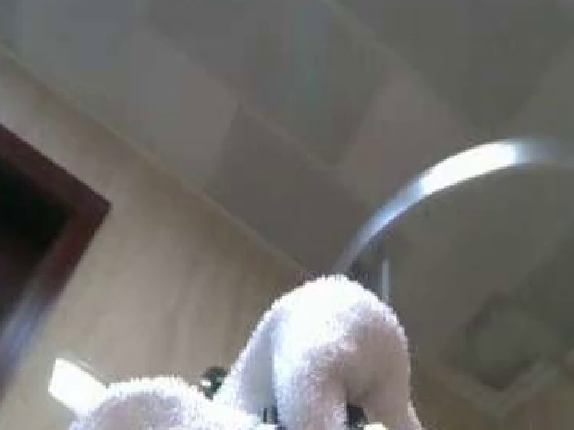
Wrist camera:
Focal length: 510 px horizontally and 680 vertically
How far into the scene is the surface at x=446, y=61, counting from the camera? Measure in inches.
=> about 51.2 inches
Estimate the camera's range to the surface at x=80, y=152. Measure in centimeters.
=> about 143.9 centimeters
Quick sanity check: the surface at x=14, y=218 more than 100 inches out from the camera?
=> no
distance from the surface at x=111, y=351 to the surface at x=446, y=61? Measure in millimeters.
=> about 977 millimeters
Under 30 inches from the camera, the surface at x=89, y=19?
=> no
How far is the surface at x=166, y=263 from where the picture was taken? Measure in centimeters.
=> about 139.3 centimeters
